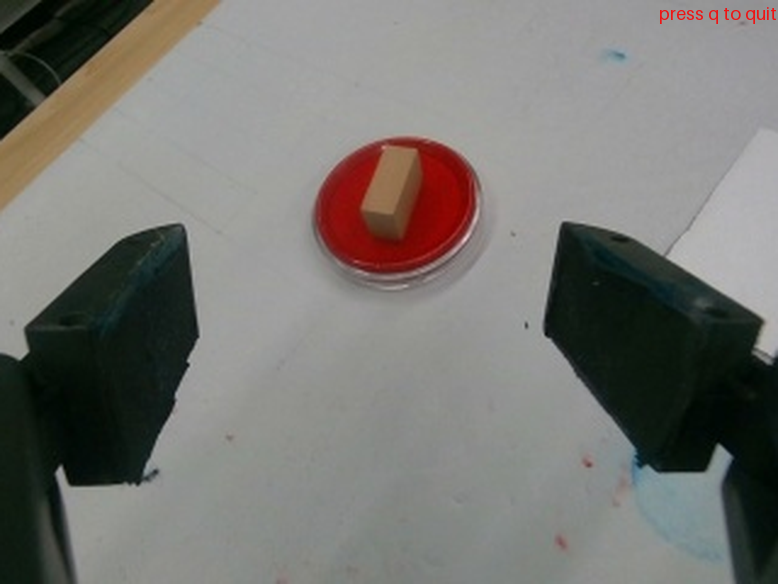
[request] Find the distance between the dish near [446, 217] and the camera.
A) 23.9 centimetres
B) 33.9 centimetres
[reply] A
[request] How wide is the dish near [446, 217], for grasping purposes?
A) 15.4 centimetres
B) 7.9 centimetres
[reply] B
